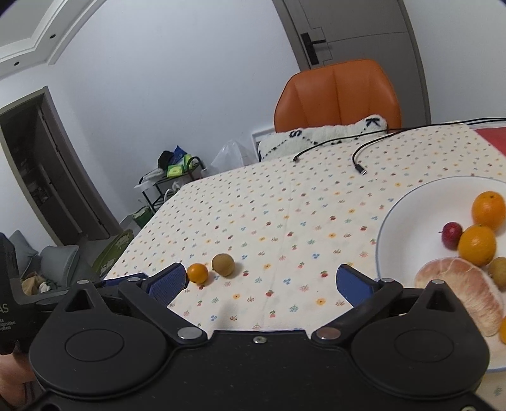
Query: Could you tell me whether the kiwi would fit into a gap 5 centimeters wide? Answer in JSON.
Result: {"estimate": true}
Query: Find the depth of the small red fruit. In centimeters, please. A rough figure will do. Answer in JSON.
Result: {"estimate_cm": 16}
Query: What distance is there between the kiwi at pixel (223, 265) and the white plate at pixel (408, 205) in centimeters? A rough figure will do. Answer in JSON.
Result: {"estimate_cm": 20}
Query: Check which of the kiwi and the white plate is farther from the camera. Answer in JSON.
Result: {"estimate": "kiwi"}
